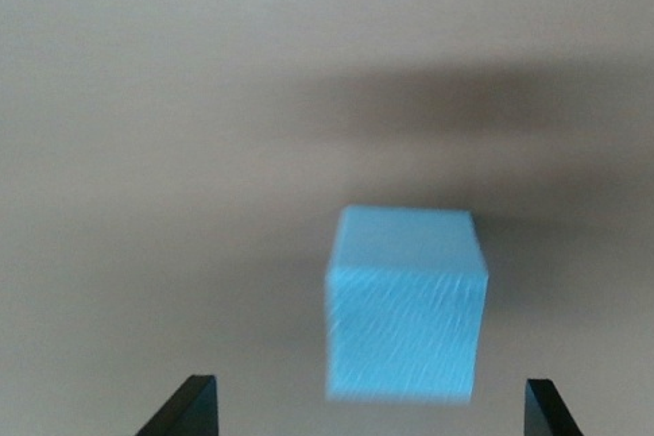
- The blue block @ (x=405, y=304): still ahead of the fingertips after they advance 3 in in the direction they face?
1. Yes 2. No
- 2.
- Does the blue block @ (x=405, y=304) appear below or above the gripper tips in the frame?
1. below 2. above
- 2.
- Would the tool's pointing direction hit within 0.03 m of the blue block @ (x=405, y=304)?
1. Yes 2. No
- 1.
